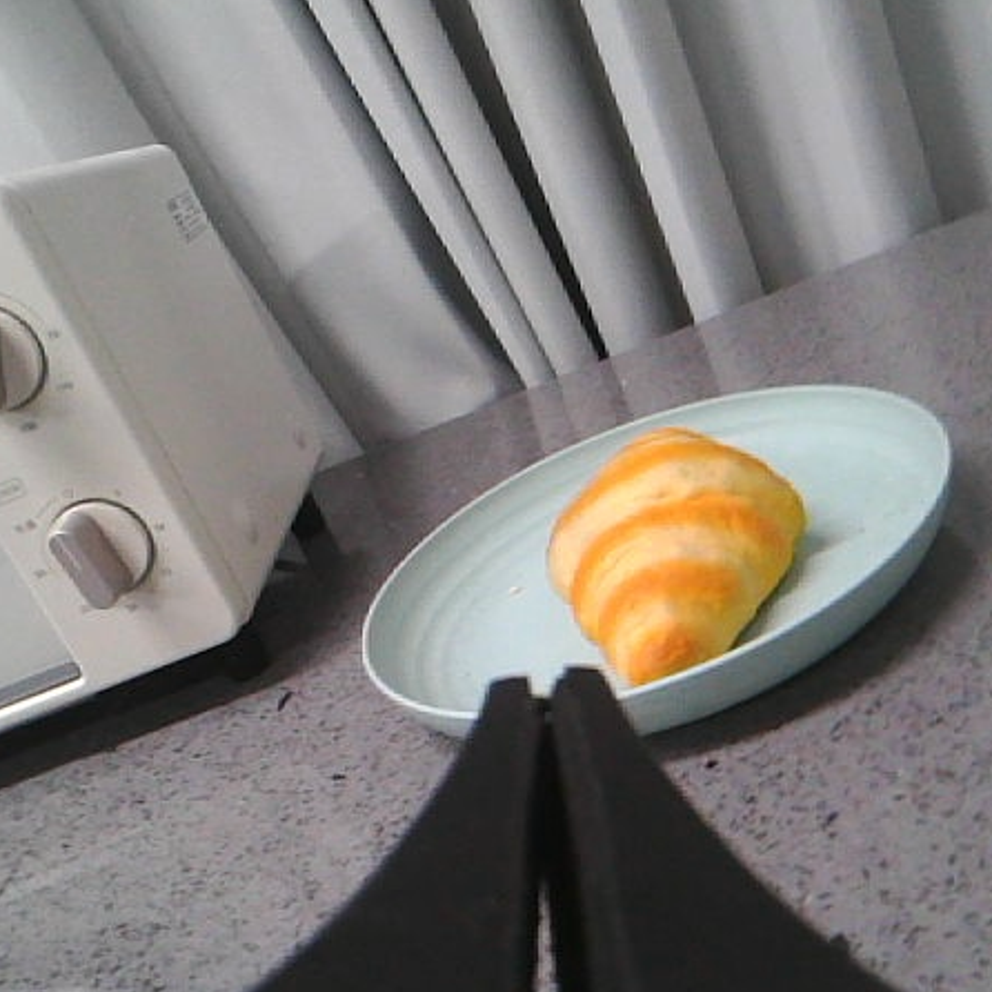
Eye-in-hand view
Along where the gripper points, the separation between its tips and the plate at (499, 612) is 25.3 cm.
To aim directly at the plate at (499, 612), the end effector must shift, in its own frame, down.
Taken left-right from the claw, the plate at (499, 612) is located 1.7 cm to the left.
